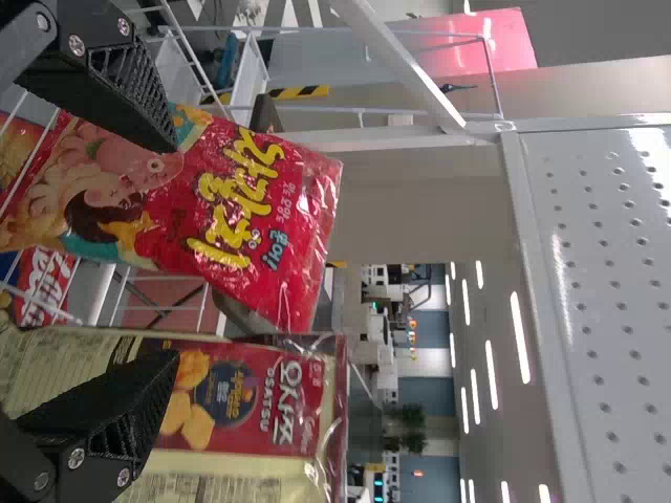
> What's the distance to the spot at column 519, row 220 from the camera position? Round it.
31 cm
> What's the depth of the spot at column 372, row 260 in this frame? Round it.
251 cm
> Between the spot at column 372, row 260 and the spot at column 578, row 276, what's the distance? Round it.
222 cm
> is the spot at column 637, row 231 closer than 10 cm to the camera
no
